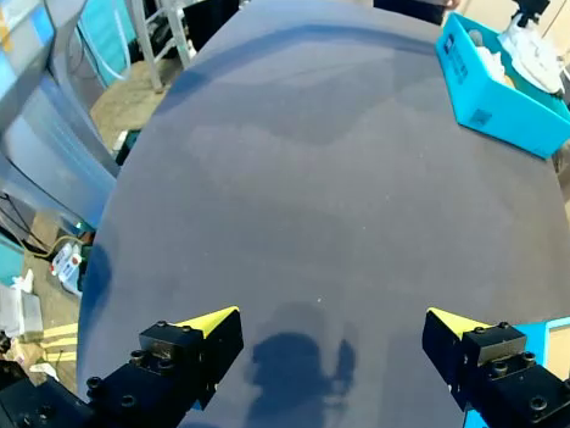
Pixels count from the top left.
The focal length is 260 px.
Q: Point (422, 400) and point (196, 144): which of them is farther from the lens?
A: Point (196, 144).
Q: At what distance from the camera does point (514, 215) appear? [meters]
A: Approximately 0.337 meters.
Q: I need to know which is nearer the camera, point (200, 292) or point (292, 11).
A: Point (200, 292).
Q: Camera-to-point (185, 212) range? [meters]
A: Approximately 0.376 meters.
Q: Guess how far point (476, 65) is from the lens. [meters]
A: Approximately 0.338 meters.
